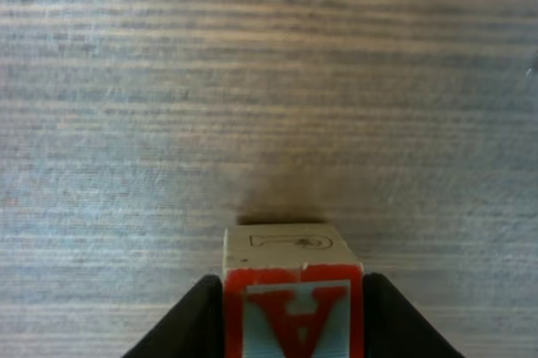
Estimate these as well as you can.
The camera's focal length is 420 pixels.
(1) Do you know how far the fingertips are from the red-edged block near column 292, row 269 (inches)? Digits only.
Solution: 0.6
